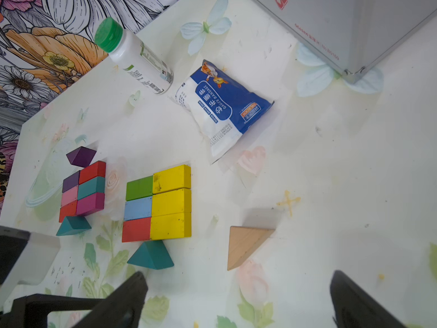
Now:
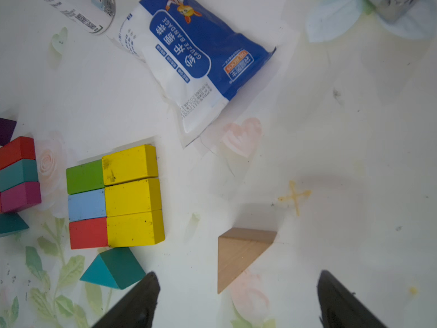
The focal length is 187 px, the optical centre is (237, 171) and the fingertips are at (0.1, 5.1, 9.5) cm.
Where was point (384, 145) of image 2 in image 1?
[353, 163]
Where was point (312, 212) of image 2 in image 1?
[302, 213]
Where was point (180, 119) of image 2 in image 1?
[210, 146]
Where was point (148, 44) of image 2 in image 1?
[193, 100]
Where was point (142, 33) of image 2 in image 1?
[190, 94]
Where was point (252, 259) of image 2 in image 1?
[254, 244]
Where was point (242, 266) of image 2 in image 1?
[247, 247]
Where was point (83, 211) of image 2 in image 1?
[135, 213]
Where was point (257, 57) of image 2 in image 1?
[263, 107]
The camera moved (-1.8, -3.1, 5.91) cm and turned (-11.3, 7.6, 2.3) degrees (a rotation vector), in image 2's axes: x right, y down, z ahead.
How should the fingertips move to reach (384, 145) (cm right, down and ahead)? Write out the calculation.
Match in image 1: (353, 163)
Lens distortion: small
Corrected for the turn = (353, 163) rotated by (11.3, -7.6, -2.3) degrees = (323, 123)
Parallax in x = 323 - 384 = -61 px
Pixels from centre = 323 - 237 = 86 px
Depth = (focal length * move right - pixels from centre * move ahead) / parallax = (187 * (-1.8) - 86 * 5.91) / (-61) = (-336.6 - 508.26) / (-61) = -844.86 / (-61) = 13.9 cm
Right of the camera = (x - centre x) * depth / focal length = (384 - 237) * 13.9 / 187 = 10.9 cm
Down from the camera = (y - centre y) * depth / focal length = (145 - 171) * 13.9 / 187 = -1.9 cm
From the fingertips = (right, down, depth) - fingertips = (10.9, -1.9, 13.9) - (0.1, 5.1, 9.5) = (10.8, -7.0, 4.4) cm
Is that point where the fingertips would close? no
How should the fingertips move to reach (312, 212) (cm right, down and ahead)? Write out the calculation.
Match in image 1: (302, 213)
Lens distortion: small
Corrected for the turn = (302, 213) rotated by (11.3, -7.6, -2.3) degrees = (275, 173)
Parallax in y = 173 - 212 = -39 px
Pixels from centre = 173 - 171 = 2 px
Depth = (focal length * move down - pixels from centre * move ahead) / parallax = (187 * (-3.1) - 2 * 5.91) / (-39) = (-579.7 - 11.82) / (-39) = -591.52 / (-39) = 15.2 cm
Right of the camera ≈ 6.1 cm
Down from the camera ≈ 3.0 cm
From the fingertips = (right, down, depth) - fingertips = (6.1, 3.0, 15.2) - (0.1, 5.1, 9.5) = (6.0, -2.1, 5.7) cm
Is that point where the fingertips would close? no
